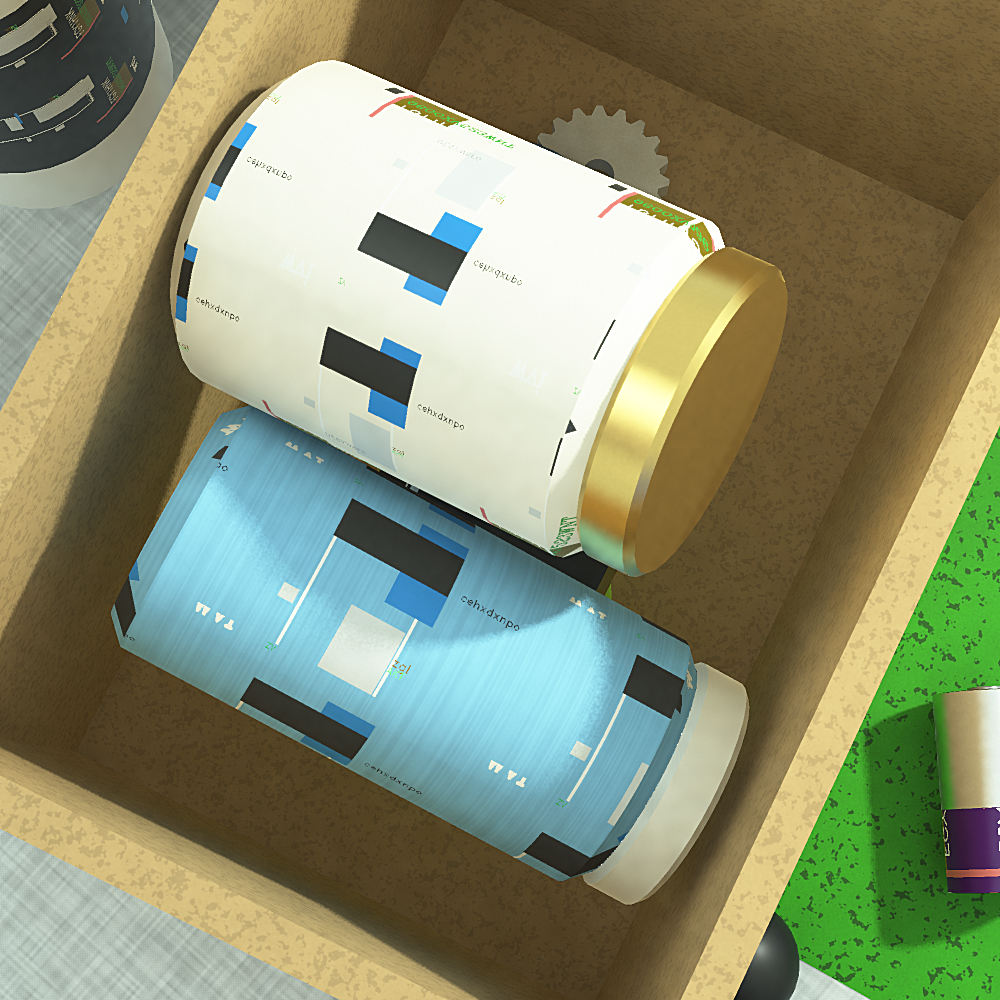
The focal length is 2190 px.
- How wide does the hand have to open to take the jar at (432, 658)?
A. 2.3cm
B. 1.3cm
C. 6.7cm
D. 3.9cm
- C
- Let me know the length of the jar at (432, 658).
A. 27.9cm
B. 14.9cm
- B
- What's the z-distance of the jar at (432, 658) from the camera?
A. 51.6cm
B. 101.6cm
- A
